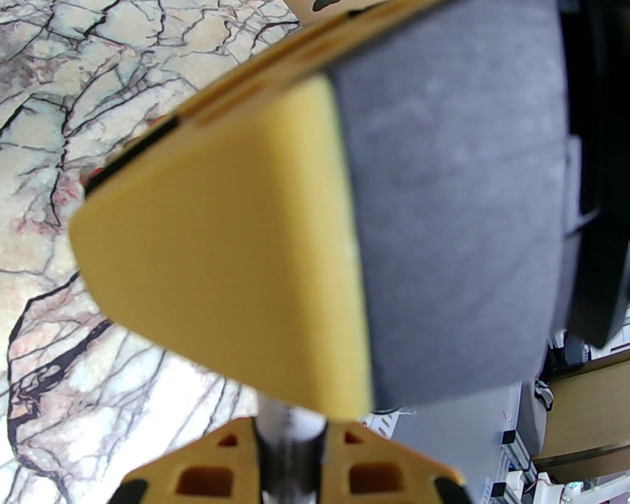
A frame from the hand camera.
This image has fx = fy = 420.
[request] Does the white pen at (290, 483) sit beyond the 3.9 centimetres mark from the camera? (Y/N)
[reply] Y
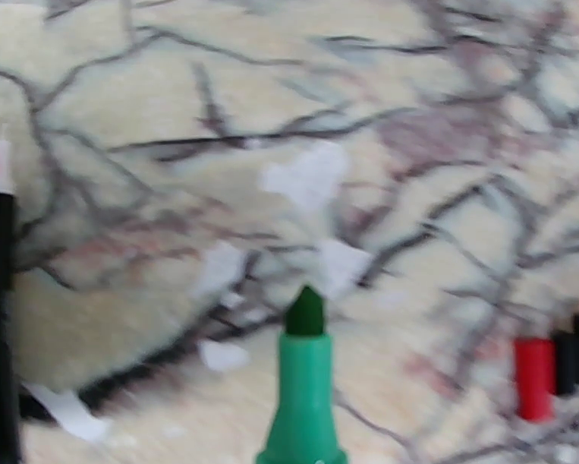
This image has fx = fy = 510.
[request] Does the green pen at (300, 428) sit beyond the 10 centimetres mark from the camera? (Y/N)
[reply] N
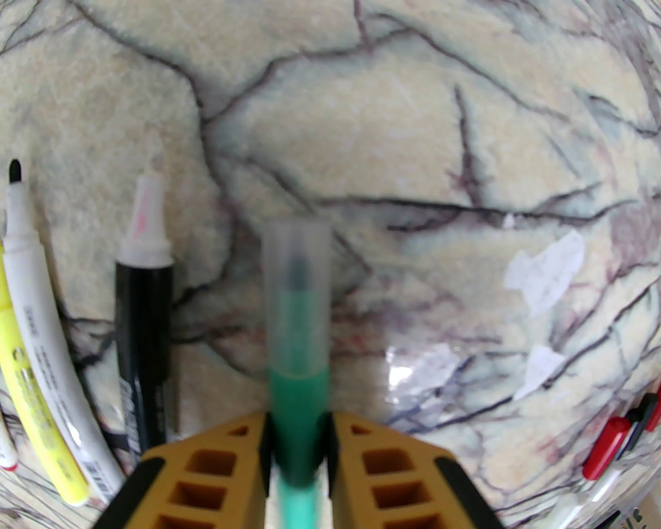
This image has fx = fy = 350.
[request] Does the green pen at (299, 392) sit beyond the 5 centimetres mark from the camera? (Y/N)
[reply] Y
